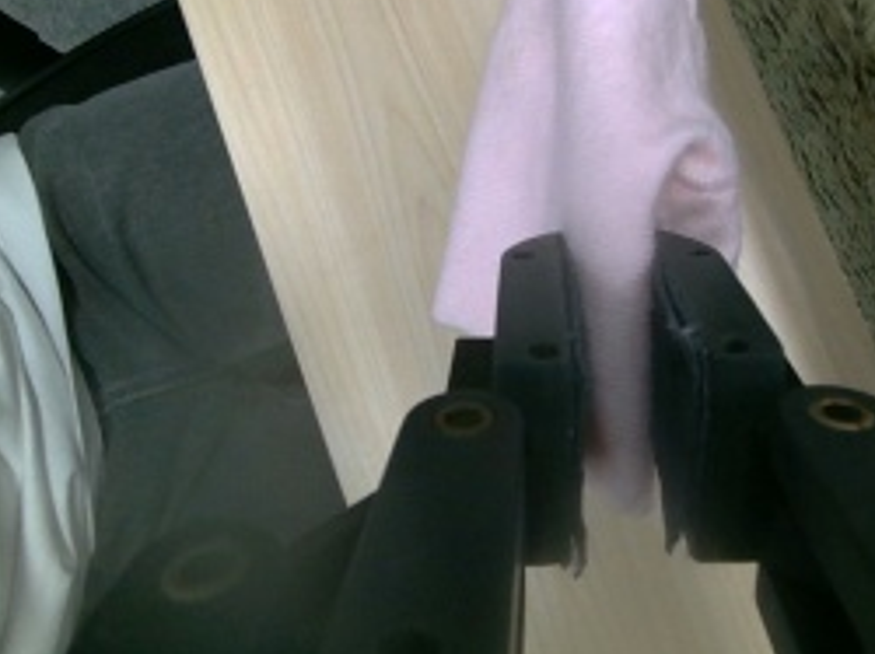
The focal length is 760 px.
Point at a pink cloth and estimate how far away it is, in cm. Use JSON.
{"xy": [596, 162], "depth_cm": 11.2}
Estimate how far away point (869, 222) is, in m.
0.204
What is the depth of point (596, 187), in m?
0.111
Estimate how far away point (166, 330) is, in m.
0.412
